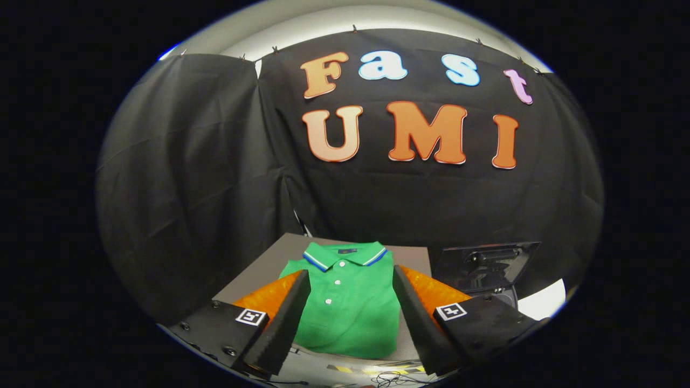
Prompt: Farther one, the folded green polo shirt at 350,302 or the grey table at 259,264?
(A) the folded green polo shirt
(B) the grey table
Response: B

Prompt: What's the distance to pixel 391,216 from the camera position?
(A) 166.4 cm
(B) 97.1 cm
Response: B

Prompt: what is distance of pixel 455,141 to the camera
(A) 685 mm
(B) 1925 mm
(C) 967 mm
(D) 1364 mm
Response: A

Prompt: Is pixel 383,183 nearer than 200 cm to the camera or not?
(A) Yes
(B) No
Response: A

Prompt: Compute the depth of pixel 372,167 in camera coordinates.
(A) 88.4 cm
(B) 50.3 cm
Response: A

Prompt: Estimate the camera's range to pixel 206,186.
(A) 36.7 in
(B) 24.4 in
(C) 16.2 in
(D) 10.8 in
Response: B

